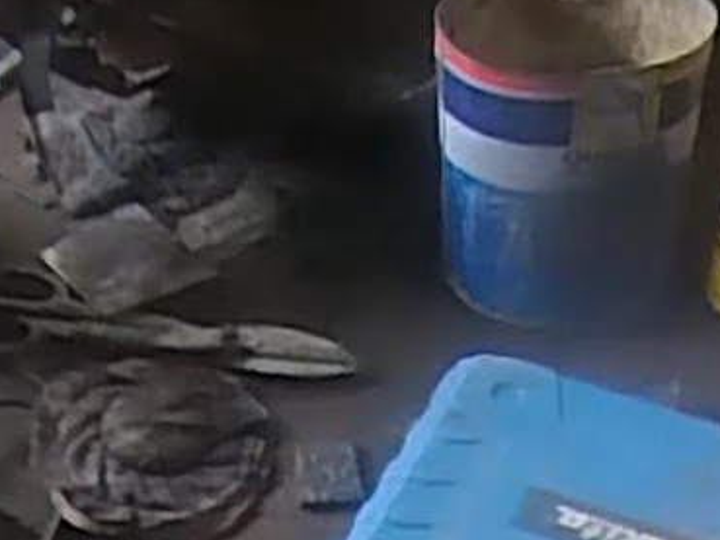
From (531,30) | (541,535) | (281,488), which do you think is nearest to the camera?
(541,535)

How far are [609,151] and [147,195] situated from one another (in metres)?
0.353

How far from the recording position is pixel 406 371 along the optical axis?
3.046 feet

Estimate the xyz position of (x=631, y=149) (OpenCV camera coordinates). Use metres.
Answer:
(0.161, -0.072, 0.884)

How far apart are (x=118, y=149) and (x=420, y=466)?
0.411 metres

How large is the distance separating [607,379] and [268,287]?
0.249 metres

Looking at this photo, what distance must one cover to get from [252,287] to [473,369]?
218 millimetres

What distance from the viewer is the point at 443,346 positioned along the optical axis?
3.074 feet

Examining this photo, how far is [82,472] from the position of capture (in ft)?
2.799

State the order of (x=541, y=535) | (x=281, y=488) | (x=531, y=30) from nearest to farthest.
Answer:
(x=541, y=535), (x=281, y=488), (x=531, y=30)

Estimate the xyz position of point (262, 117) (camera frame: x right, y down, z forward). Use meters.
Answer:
(-0.069, -0.108, 1.031)

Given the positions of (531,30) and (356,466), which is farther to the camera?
(531,30)

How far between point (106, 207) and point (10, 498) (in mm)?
269

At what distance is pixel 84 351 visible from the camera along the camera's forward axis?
954mm

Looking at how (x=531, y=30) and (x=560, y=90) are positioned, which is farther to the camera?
(x=531, y=30)

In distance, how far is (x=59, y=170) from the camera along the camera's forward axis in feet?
3.549

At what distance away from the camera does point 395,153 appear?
3.397ft

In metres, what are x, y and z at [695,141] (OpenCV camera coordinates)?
(0.204, -0.078, 0.906)

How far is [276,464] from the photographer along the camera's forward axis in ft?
2.897

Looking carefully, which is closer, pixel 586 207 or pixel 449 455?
pixel 449 455

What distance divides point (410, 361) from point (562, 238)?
0.125 m

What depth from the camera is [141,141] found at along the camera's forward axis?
1.062 meters

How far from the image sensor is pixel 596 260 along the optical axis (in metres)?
0.963
